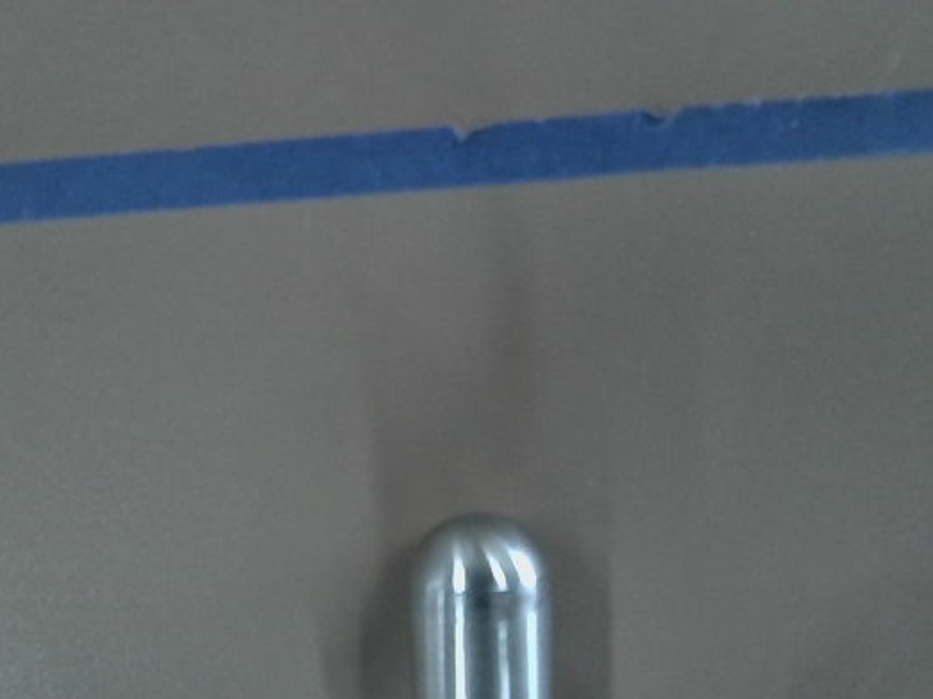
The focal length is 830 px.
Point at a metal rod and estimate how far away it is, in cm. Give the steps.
Location: (481, 576)
Edge pixels: (418, 687), (547, 685)
Size in pixels = √((547 - 418)² + (687 - 685)²) = 129 px
Physical size ≈ 2.3 cm
Depth = focal length × physical size / size in pixels = 830 × 2.3 / 129 = 14.8 cm
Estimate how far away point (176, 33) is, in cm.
13.5
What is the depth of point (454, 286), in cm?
14.4
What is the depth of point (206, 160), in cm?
14.0
